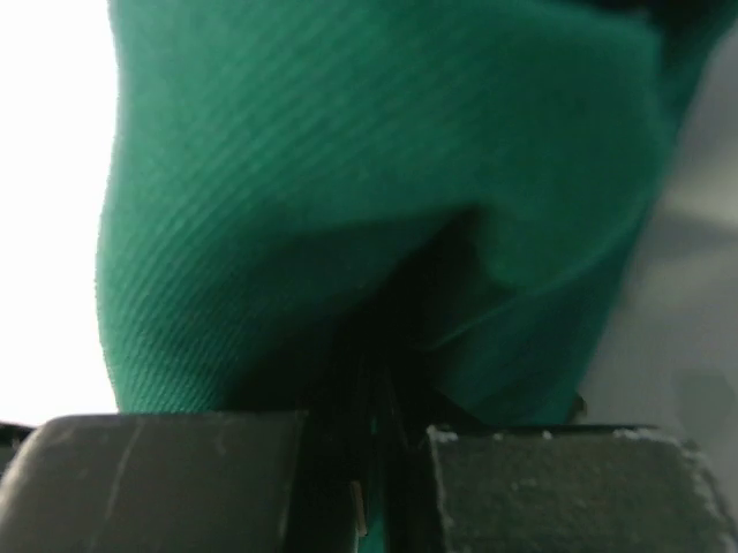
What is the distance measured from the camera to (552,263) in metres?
0.080

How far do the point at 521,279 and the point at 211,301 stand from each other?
0.178 ft

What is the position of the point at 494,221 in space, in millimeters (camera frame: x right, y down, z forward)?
(19, -10, 74)

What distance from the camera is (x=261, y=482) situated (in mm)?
31

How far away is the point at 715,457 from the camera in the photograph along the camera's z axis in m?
0.071

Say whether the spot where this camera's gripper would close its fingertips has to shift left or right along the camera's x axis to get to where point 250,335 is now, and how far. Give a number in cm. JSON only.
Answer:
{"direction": "left", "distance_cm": 2.2}

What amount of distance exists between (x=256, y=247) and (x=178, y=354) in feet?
0.089

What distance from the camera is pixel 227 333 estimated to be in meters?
0.080

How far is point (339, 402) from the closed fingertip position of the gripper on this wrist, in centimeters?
6.5

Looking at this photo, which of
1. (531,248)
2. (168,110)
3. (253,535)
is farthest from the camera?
(531,248)

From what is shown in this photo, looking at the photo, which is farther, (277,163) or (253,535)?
(277,163)

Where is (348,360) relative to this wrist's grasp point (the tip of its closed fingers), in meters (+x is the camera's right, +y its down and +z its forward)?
(-0.006, 0.000, -0.041)

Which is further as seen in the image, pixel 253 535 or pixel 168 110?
pixel 168 110

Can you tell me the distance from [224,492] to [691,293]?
0.227 ft

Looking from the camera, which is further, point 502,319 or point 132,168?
point 502,319

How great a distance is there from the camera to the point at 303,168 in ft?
0.197

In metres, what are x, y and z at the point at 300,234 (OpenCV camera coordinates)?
(-0.012, -0.007, 0.069)

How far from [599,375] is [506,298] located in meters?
0.026

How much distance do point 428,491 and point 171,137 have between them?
0.053 m

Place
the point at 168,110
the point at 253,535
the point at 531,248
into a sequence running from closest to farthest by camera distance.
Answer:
the point at 253,535 → the point at 168,110 → the point at 531,248

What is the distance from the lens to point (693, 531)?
2.9 cm

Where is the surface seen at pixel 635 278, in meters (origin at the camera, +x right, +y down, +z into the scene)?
(0.044, -0.001, 0.076)

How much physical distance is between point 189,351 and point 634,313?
0.078 meters

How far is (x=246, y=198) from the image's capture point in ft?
0.204

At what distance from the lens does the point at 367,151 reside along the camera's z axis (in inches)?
2.35

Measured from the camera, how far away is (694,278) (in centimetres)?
6.6
